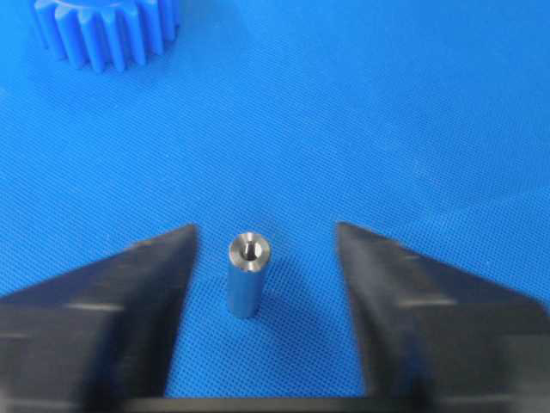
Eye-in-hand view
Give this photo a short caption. Small metal cylinder between gripper fingers
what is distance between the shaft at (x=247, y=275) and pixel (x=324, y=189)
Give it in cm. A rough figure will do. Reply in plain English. Straight line: 8 centimetres.
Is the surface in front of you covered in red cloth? No, the surface is blue.
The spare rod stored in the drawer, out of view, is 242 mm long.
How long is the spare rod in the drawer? 242 mm
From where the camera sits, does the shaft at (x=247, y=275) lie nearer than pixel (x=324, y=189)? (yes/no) yes
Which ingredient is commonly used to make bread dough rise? Yeast
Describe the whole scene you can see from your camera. A small, shiny metal cylinder with a hole in its top stands upright on a blue textured surface. Two dark, blurry gripper fingers reach in from the lower left and lower right on either side of it. Part of a blue gear-like object with teeth is visible at the top left.
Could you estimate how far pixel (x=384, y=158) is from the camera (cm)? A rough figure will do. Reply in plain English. Estimated at 23 centimetres.
